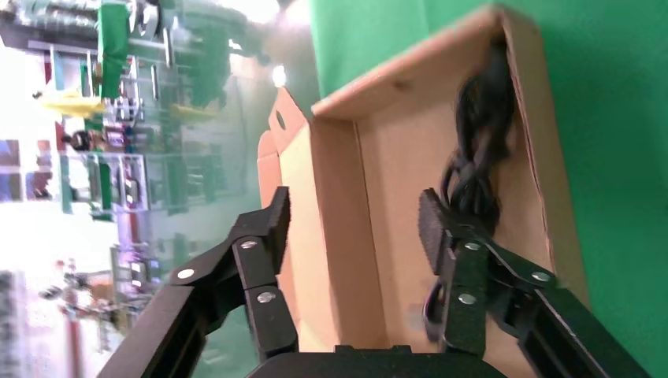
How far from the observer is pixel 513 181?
0.227 metres

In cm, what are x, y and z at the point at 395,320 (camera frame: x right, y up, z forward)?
(5.8, -12.3, 32.9)

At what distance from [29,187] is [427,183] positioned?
614.9 cm

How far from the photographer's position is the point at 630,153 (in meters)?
0.180

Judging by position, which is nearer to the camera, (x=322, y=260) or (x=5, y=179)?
(x=322, y=260)

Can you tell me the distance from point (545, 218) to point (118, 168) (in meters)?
5.861

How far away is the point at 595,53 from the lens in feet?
0.622

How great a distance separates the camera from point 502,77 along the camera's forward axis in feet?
0.663

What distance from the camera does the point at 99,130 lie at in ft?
16.223

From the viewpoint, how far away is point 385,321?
34.0cm

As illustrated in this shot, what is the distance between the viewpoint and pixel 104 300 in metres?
5.245

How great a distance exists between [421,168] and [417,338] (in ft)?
0.504

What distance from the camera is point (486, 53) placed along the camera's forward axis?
0.693 ft

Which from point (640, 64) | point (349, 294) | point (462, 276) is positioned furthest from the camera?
point (349, 294)

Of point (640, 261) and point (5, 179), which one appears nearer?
point (640, 261)

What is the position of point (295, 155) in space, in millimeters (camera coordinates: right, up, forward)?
(-44, 43, 391)

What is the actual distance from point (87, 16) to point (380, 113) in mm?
6202

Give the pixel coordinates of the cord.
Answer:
[480,149]
